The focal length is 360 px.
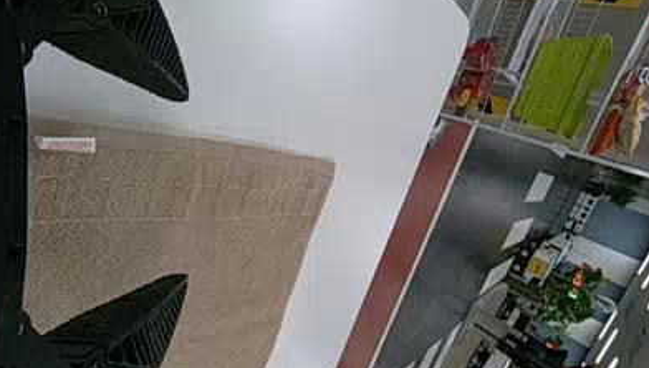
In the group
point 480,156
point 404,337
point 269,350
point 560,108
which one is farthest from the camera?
point 404,337

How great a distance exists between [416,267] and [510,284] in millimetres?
5826

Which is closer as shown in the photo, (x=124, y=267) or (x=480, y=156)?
(x=124, y=267)

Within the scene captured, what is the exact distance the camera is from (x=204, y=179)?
30.6 centimetres

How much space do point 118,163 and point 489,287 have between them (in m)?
7.519

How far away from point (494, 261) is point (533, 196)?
57.15 inches

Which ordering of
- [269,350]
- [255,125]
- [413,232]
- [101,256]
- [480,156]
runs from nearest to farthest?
[101,256], [255,125], [269,350], [413,232], [480,156]

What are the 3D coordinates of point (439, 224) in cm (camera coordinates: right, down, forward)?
(107.1, 37.8, 332.2)

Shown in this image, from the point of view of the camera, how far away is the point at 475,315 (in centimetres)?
658.8

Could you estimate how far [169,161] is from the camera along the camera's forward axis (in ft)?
0.908

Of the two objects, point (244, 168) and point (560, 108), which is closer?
point (244, 168)

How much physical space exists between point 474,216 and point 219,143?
13.758 ft

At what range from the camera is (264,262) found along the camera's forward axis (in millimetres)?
403

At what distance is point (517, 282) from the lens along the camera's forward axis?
312.40 inches

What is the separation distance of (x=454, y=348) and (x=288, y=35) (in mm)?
7357

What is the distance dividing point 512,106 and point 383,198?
1048 mm

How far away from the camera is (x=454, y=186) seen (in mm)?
3217

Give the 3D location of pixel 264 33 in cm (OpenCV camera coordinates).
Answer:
(-5.0, -12.3, 29.5)

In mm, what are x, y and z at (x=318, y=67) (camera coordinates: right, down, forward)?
(-6, -114, 351)

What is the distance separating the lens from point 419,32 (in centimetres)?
44.4

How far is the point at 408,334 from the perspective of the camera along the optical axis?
13.133ft

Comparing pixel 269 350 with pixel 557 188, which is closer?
pixel 269 350

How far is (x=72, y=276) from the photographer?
257mm
